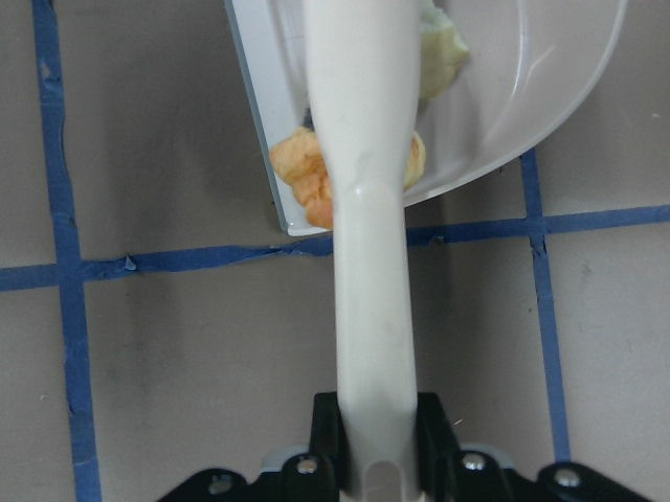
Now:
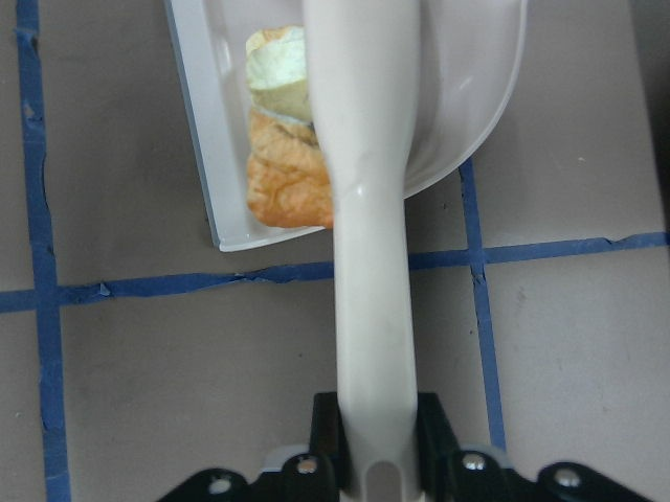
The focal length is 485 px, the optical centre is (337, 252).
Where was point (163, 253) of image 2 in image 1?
[192, 224]
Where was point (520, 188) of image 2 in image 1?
[586, 149]
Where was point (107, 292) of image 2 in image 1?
[133, 266]
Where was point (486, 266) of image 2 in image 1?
[547, 236]
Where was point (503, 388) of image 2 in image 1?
[565, 372]
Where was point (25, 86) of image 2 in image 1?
[41, 43]
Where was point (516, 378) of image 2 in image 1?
[581, 360]
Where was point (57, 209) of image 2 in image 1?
[78, 177]
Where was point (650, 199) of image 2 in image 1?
out of view
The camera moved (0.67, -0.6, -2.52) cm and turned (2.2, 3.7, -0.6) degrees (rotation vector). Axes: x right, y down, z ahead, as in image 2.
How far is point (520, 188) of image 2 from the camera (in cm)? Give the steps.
In image 1: (586, 149)
Lens distortion: small
Without the rotation = (586, 149) rotated by (-2.2, -3.7, 0.6) degrees = (547, 173)
Shift in x = 547 − 520 = 27 px
Pixels from centre = 547 − 337 = 210 px
Depth = (focal length × move right − pixels from centre × move ahead) / shift = (485 × 0.67 − 210 × (-2.52)) / 27 = (324.95 − (-529.2)) / 27 = 854.15 / 27 = 31.6 cm
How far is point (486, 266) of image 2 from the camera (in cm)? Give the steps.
In image 1: (547, 236)
Lens distortion: small
Without the rotation = (547, 236) rotated by (-2.2, -3.7, 0.6) degrees = (511, 257)
Shift in x = 511 − 486 = 25 px
Pixels from centre = 511 − 337 = 174 px
Depth = (focal length × move right − pixels from centre × move ahead) / shift = (485 × 0.67 − 174 × (-2.52)) / 25 = (324.95 − (-438.48)) / 25 = 763.43 / 25 = 30.5 cm
